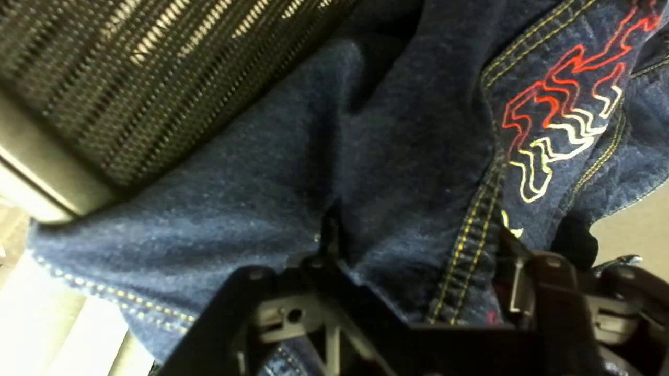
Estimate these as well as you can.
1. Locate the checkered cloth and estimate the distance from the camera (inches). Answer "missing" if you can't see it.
missing
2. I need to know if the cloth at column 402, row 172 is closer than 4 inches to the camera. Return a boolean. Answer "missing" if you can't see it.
false
